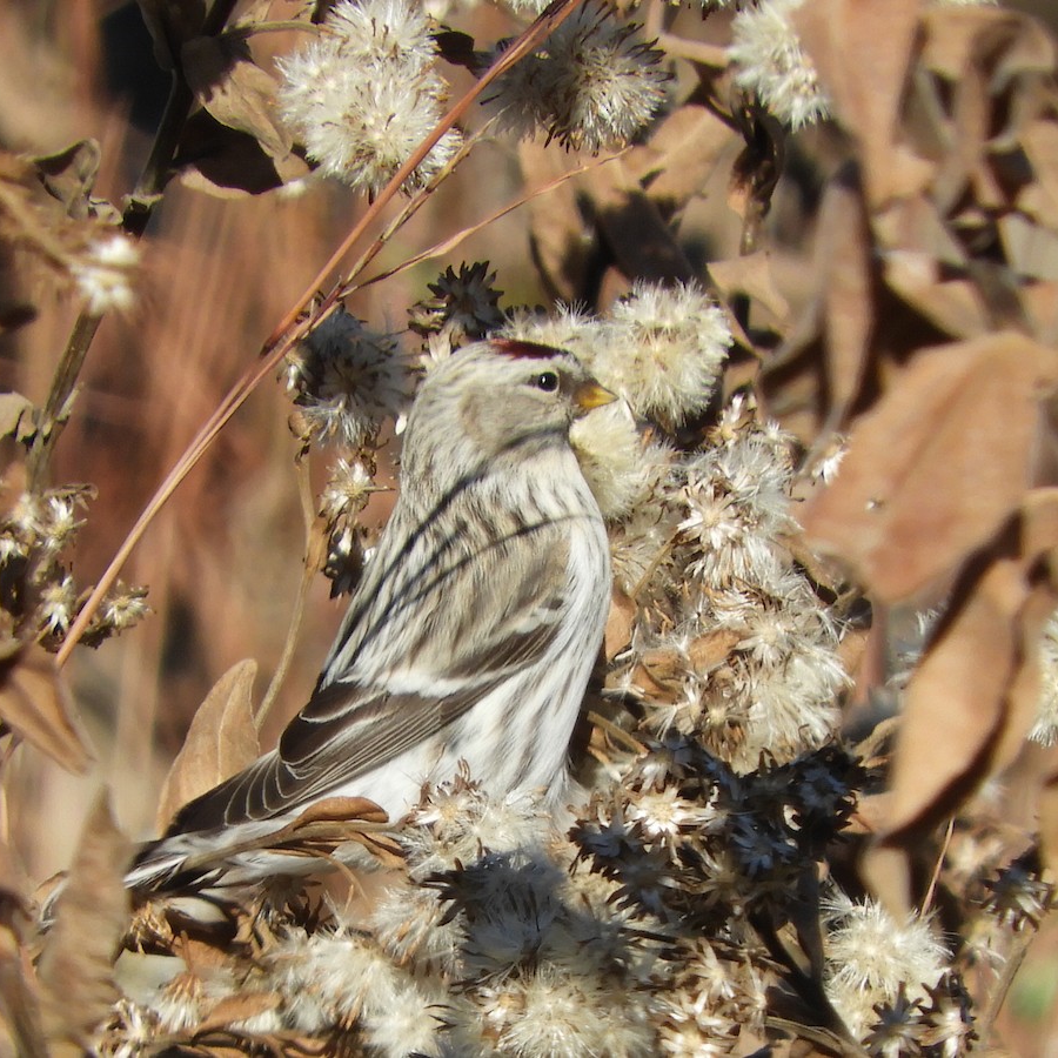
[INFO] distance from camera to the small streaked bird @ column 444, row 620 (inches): 13
